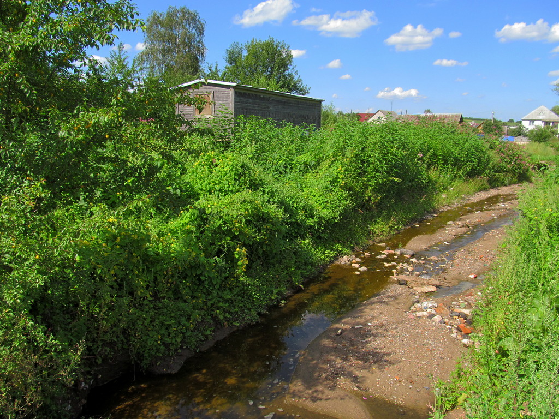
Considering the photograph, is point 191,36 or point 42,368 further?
point 191,36

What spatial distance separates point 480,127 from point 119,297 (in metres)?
25.5

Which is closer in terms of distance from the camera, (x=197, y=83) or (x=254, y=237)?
(x=197, y=83)

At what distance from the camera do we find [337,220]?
29.9ft

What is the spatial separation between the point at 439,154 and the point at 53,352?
1554 cm

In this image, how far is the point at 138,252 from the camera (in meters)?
5.11

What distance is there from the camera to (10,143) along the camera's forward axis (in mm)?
3281

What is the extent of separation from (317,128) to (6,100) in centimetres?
1519

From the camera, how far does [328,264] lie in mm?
8805

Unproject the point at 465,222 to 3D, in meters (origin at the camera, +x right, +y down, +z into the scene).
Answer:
(6.01, 0.43, 12.77)

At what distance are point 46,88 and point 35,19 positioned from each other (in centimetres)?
59

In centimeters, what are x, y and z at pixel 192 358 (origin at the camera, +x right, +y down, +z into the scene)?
(-119, 205, 544)

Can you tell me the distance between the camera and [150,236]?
5.48m

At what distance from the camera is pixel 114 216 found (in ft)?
13.5

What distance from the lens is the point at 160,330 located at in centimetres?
514

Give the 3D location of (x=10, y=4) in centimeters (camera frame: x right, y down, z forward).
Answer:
(-247, -188, 363)

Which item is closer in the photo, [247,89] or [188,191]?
[188,191]

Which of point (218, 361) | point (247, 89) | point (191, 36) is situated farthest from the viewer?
point (191, 36)

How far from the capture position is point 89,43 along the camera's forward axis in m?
3.81

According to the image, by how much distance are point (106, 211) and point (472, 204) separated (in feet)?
49.7

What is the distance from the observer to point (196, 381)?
4.99 metres

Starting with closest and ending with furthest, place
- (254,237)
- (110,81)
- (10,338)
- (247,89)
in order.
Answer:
1. (10,338)
2. (110,81)
3. (254,237)
4. (247,89)

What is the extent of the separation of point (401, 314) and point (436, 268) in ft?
8.93
